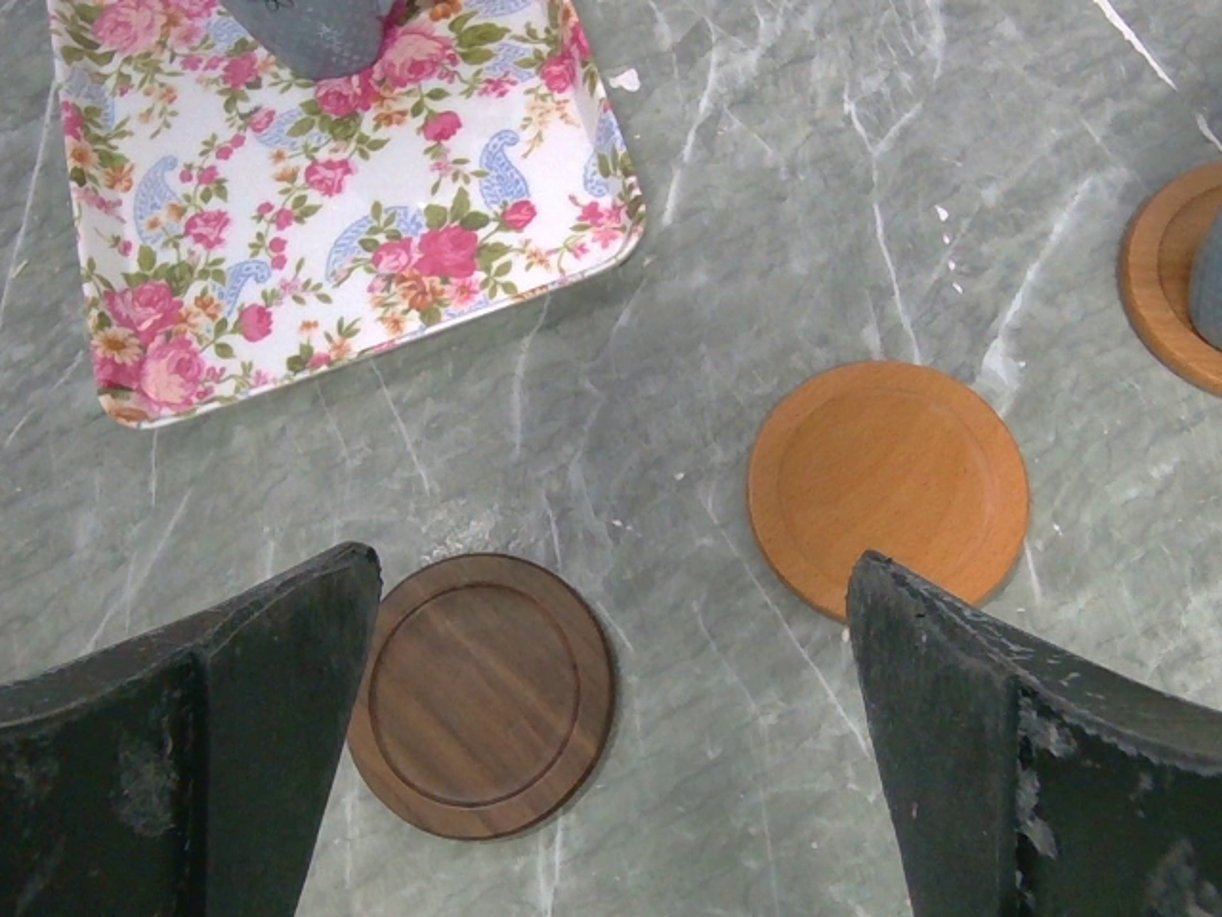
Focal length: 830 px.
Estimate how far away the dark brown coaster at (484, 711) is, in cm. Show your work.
Actual size ≈ 8.9 cm
Opposite edges: (452, 838), (521, 560)
Size in the image = √((521 − 452)² + (838 − 560)²) = 286 px
Depth = focal length × actual size ÷ size in the image = 830 × 8.9 ÷ 286 = 25.8 cm
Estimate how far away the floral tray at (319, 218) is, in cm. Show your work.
Actual size ≈ 22.1 cm
Opposite edges: (75, 216), (623, 149)
Size in the image = √((623 − 75)² + (216 − 149)²) = 552 px
Depth = focal length × actual size ÷ size in the image = 830 × 22.1 ÷ 552 = 33.2 cm
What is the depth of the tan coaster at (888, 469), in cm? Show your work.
Actual size ≈ 8.9 cm
Opposite edges: (749, 505), (1023, 468)
Size in the image = √((1023 − 749)² + (505 − 468)²) = 276 px
Depth = focal length × actual size ÷ size in the image = 830 × 8.9 ÷ 276 = 26.8 cm
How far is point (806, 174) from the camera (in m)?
0.312
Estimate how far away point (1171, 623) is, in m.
0.255
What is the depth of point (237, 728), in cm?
10.0
